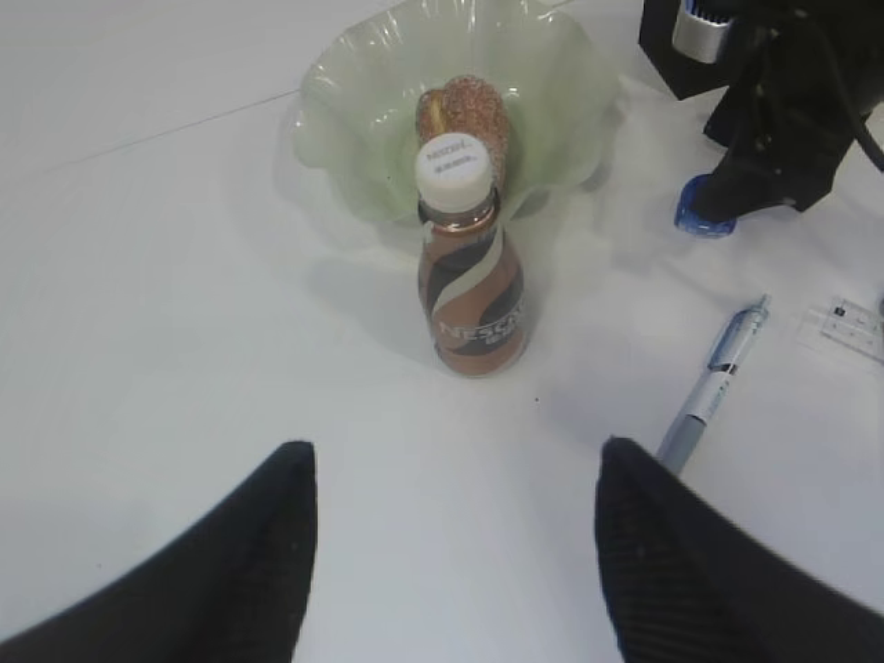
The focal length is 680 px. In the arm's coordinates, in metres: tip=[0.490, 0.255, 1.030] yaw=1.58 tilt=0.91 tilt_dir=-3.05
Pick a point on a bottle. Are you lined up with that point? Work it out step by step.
Bottle: at (471, 283)
Spot straight below the gripper: (499, 637)
Offset right in the picture ≈ -0.006 m
Offset up in the picture ≈ 0.143 m
Picture right, in the arm's axes = (cos(yaw), sin(yaw)) = (cos(1.58), sin(1.58)) = (-0.009, 1.000)
Picture up, in the arm's axes = (-sin(yaw), cos(yaw)) = (-1.000, -0.009)
Move = offset right * picture right + offset up * picture up = -0.006 * (-0.009, 1.000) + 0.143 * (-1.000, -0.009) = (-0.143, -0.007) m
Goal = tip + move = (0.490, 0.255) + (-0.143, -0.007) = (0.347, 0.248) m
Distance to move = sqrt((-0.143)^2 + (-0.007)^2) = 0.143 m
Lined up (within 0.02 m)? 0.143 >= 0.02, so no
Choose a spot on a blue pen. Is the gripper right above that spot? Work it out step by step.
Blue pen: at (738, 339)
Spot straight below the gripper: (499, 637)
Offset right in the picture ≈ 0.141 m
Offset up in the picture ≈ 0.154 m
Picture right, in the arm's axes = (cos(yaw), sin(yaw)) = (cos(1.58), sin(1.58)) = (-0.009, 1.000)
Picture up, in the arm's axes = (-sin(yaw), cos(yaw)) = (-1.000, -0.009)
Move = offset right * picture right + offset up * picture up = 0.141 * (-0.009, 1.000) + 0.154 * (-1.000, -0.009) = (-0.155, 0.140) m
Goal = tip + move = (0.490, 0.255) + (-0.155, 0.140) = (0.335, 0.395) m
Distance to move = sqrt((-0.155)^2 + 0.140^2) = 0.209 m
Lined up (within 0.02 m)? 0.209 >= 0.02, so no
